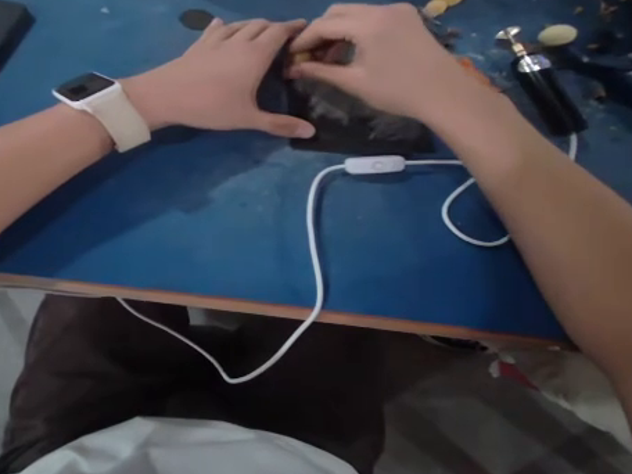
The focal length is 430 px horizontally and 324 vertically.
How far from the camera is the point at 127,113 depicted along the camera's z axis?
22.2 cm

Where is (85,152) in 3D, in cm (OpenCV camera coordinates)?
(-13.8, -6.6, 23.0)

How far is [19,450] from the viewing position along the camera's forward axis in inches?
17.11

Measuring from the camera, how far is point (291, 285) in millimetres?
298

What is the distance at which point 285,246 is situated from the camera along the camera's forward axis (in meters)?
0.301

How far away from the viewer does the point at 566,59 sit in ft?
1.418

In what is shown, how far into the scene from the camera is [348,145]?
339mm

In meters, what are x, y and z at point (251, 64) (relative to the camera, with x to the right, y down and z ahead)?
(-0.044, -0.160, 0.278)

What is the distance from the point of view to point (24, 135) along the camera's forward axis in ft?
0.685

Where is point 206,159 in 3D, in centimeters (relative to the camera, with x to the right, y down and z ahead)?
(-8.0, -7.4, 29.9)

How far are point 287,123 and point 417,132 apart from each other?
0.112 metres

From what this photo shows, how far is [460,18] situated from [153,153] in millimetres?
354

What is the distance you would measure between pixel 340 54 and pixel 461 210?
0.189 metres

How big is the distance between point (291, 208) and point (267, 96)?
0.129 m

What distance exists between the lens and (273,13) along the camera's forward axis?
0.361m

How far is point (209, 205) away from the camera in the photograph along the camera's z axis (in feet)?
0.958
